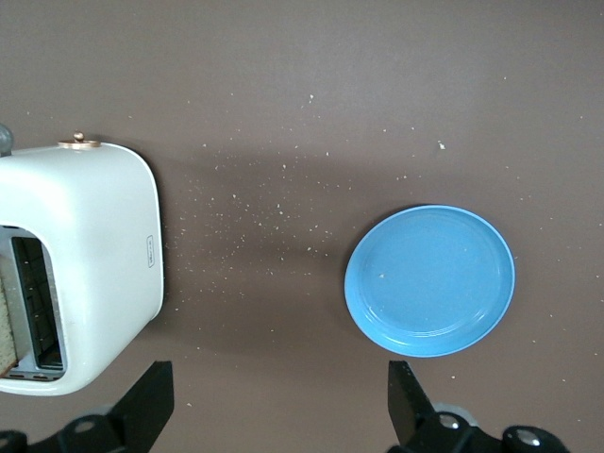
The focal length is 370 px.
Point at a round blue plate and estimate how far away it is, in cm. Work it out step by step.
Position in the image: (428, 282)
Edge pixels: (344, 281), (513, 281)
Size in pixels = 513 − 344 = 169 px
True size ≈ 19.9 cm
Depth = focal length × true size ÷ size in pixels = 370 × 19.9 ÷ 169 = 43.6 cm
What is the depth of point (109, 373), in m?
0.528
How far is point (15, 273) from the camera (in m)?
0.306
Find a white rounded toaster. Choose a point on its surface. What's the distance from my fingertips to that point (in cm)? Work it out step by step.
Where the fingertips would meet: at (282, 368), depth ≈ 16.4 cm
White rounded toaster: at (82, 264), depth ≈ 30.4 cm
Ahead = object depth − fingertip depth = 30.4 − 16.4 = 14.0 cm
Right of the fingertips ≈ -17.6 cm
Down from the fingertips ≈ -3.4 cm
Straight-line distance = √(ahead² + right² + down²) = √(14.0² + (-17.6)² + (-3.4)²) = 22.7 cm
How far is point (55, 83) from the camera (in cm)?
40.8
